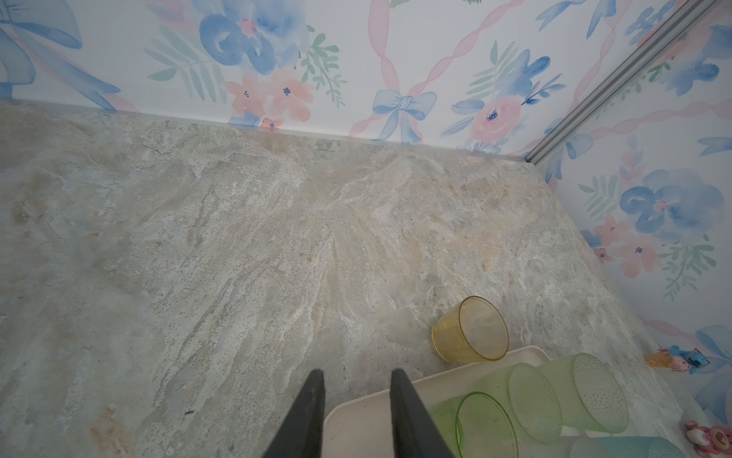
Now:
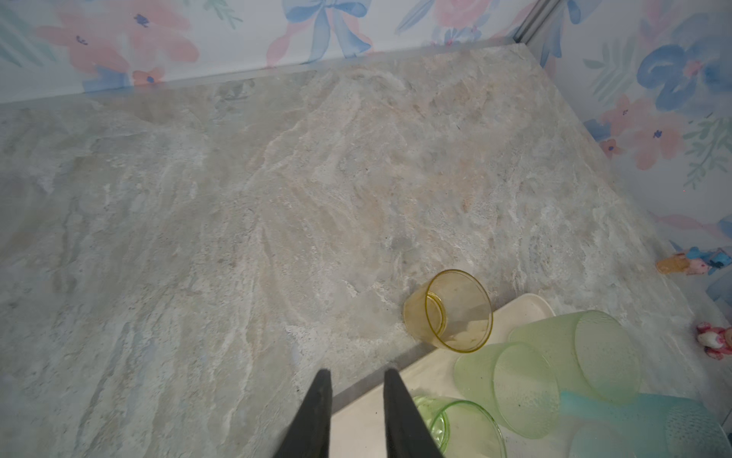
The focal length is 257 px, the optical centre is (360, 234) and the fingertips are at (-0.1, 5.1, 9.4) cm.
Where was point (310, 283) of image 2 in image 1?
[362, 289]
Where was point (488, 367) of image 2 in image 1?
[503, 380]
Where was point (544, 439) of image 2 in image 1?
[548, 446]
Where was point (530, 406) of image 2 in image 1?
[538, 416]
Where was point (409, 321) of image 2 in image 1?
[436, 338]
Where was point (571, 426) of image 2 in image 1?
[569, 440]
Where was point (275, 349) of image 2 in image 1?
[331, 331]
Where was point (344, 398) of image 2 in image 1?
[379, 387]
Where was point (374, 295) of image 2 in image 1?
[410, 312]
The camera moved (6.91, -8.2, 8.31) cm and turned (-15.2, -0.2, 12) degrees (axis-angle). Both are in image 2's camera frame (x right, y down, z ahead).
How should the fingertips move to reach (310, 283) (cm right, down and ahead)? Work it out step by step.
Same point in image 1: (362, 289)
Lens distortion: small
Without the rotation = (362, 289) rotated by (15.2, 0.2, -12) degrees = (367, 219)
Parallax in y = 219 - 283 = -64 px
Pixels from centre = 219 - 234 = -15 px
Depth = (focal length × move down - pixels from centre × move ahead) / parallax = (257 × (-8.2) - (-15) × 8.31) / (-64) = (-2107.4 - (-124.65)) / (-64) = -1982.75 / (-64) = 31.0 cm
Right of the camera ≈ -6.1 cm
Down from the camera ≈ 5.5 cm
From the fingertips = (right, down, depth) - fingertips = (-6.1, 5.5, 31.0) - (-0.1, 5.1, 9.4) = (-6.0, 0.4, 21.6) cm
Is that point where the fingertips would close? no
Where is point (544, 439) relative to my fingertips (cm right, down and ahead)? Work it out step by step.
Same point in image 1: (548, 446)
Lens distortion: small
Without the rotation = (548, 446) rotated by (15.2, 0.2, -12) degrees = (551, 316)
Parallax in y = 316 - 439 = -123 px
Pixels from centre = 316 - 234 = 82 px
Depth = (focal length × move down - pixels from centre × move ahead) / parallax = (257 × (-8.2) - 82 × 8.31) / (-123) = (-2107.4 - 681.42) / (-123) = -2788.82 / (-123) = 22.7 cm
Right of the camera ≈ 16.3 cm
Down from the camera ≈ 16.9 cm
From the fingertips = (right, down, depth) - fingertips = (16.3, 16.9, 22.7) - (-0.1, 5.1, 9.4) = (16.4, 11.8, 13.3) cm
Is that point where the fingertips would close? no
